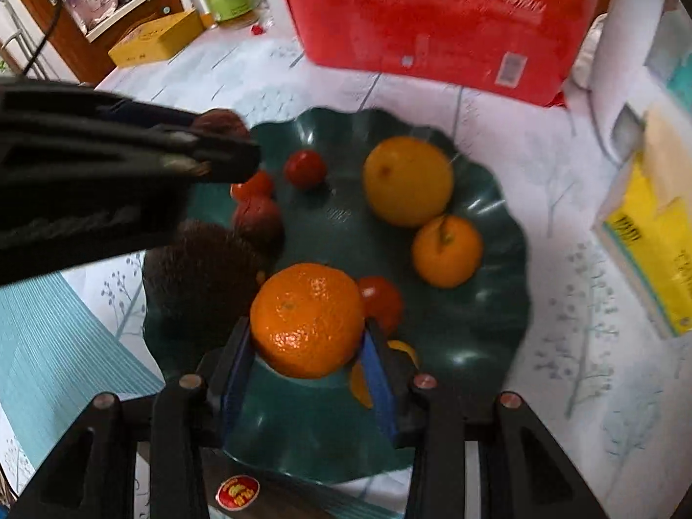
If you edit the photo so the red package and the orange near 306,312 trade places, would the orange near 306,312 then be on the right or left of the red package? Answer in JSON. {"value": "right"}
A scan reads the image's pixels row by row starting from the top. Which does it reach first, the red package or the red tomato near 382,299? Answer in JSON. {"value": "the red package"}
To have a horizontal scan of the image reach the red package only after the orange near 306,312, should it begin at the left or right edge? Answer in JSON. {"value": "left"}
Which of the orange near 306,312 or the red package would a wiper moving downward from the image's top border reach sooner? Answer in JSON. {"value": "the red package"}
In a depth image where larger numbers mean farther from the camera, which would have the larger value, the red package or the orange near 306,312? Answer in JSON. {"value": "the red package"}
